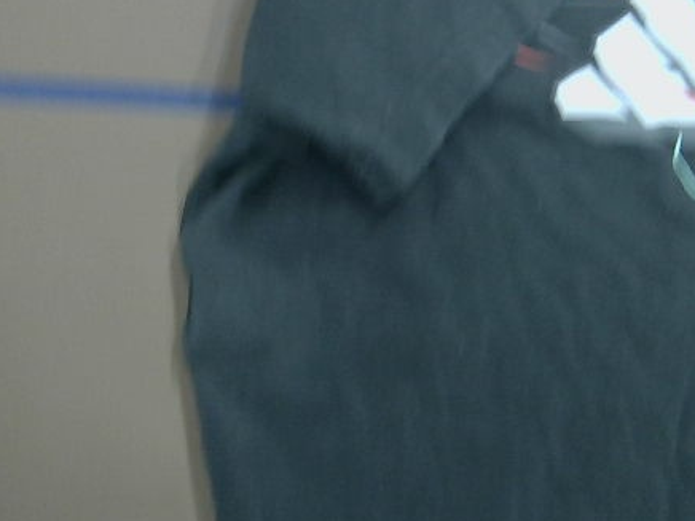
Is the surface at <2, 285> more than 40 centimetres from where the picture was taken? Answer: No
Distance of the surface at <375, 209> from the lens? Answer: About 27.9 centimetres
So which is further, the surface at <665, 513> or the surface at <121, 520>? Answer: The surface at <665, 513>
depth of the surface at <512, 317> Answer: About 27.8 centimetres
Estimate how far from the lens the surface at <201, 386> is. Answer: About 24.4 centimetres
What is the direct line distance between the surface at <375, 209> and the surface at <665, 513>? Answer: About 15.6 centimetres
